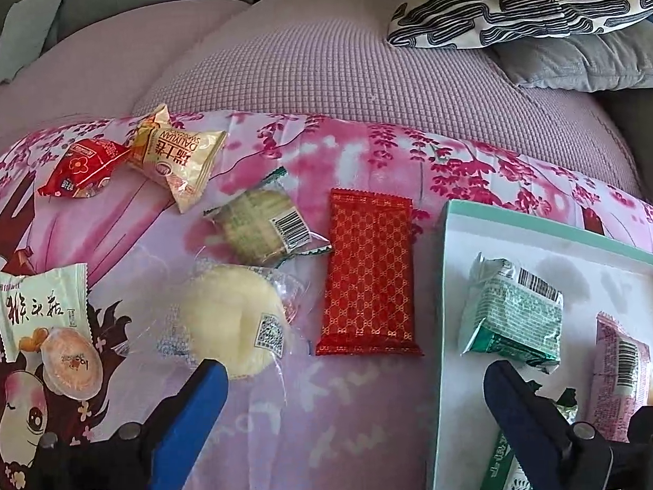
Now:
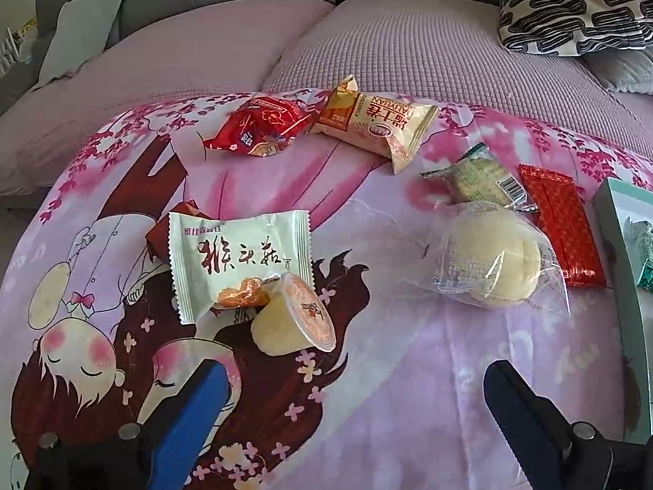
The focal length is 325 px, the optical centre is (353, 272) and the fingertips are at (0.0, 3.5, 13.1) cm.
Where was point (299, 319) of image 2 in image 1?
[52, 373]
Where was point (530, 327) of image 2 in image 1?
[281, 399]
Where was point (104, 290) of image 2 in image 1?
out of view
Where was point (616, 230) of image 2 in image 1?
[440, 275]
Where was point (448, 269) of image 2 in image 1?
[170, 335]
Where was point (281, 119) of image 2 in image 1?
[86, 166]
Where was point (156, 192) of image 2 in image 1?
[13, 234]
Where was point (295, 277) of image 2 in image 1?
[64, 331]
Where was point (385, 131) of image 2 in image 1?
[166, 169]
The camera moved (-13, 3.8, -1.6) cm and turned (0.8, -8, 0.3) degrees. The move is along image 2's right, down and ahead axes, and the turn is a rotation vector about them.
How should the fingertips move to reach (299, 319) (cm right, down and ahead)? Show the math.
Match in image 1: (52, 373)
Lens distortion: too large to triangulate
Depth ≈ 16.2 cm
Right of the camera = (x − centre x) × depth / focal length = (299 − 353) × 16.2 / 325 = -2.7 cm
Down from the camera = (y − centre y) × depth / focal length = (319 − 272) × 16.2 / 325 = 2.3 cm
Offset = (right, down, depth) − fingertips = (-2.7, 2.3, 16.2) − (0.0, 3.5, 13.1) = (-2.7, -1.2, 3.1) cm
Would the fingertips close on that exact spot? no
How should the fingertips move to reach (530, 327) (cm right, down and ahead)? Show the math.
Match in image 1: (281, 399)
Lens distortion: too large to triangulate
Depth ≈ 18.5 cm
Right of the camera ≈ 11.4 cm
Down from the camera ≈ 3.5 cm
Offset = (right, down, depth) − fingertips = (11.4, 3.5, 18.5) − (0.0, 3.5, 13.1) = (11.4, 0.0, 5.4) cm
Would the fingertips close on that exact spot? no
